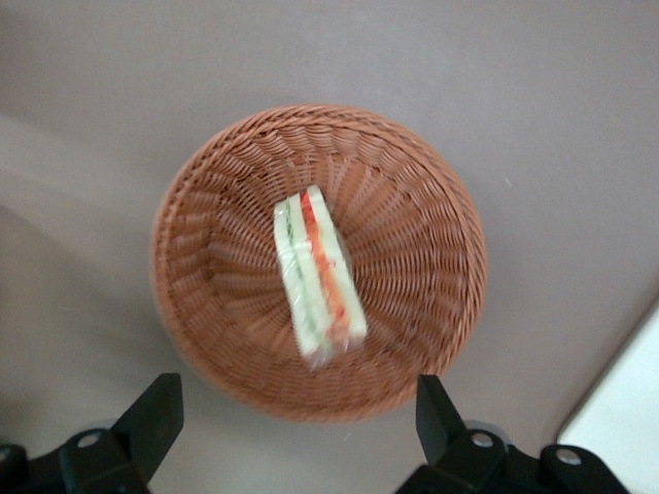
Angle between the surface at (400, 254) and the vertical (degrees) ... 87
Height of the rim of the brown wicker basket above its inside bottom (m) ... 0.045
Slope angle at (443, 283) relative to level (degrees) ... 57
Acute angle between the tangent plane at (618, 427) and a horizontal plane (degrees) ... 1
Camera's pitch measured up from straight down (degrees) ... 16
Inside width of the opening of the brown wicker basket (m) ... 0.276
